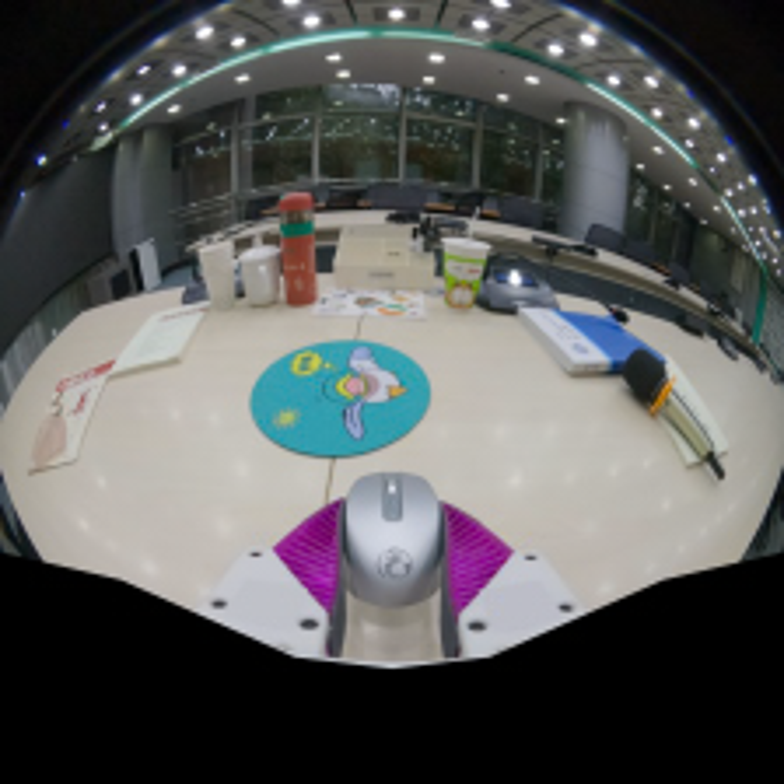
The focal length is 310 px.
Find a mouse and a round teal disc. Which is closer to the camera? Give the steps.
Mouse: pixel (379, 565), depth ~ 11.5 cm
Round teal disc: pixel (341, 397), depth ~ 35.3 cm
Comparison: 11.5 < 35.3
Answer: mouse
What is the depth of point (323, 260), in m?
1.583
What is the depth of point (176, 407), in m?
0.326
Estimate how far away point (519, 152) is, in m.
3.777
